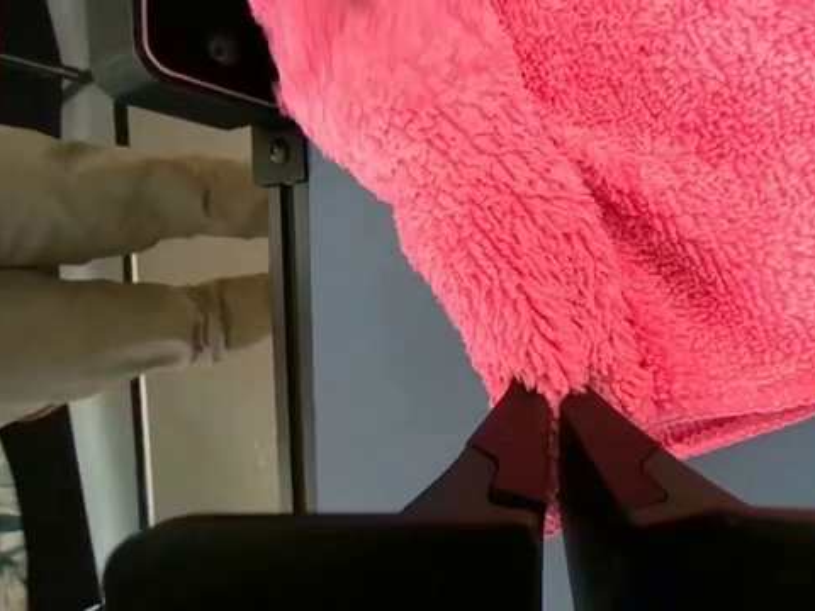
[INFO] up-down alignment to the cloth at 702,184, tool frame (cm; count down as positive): -3.9
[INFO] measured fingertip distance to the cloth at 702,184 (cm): 5.9
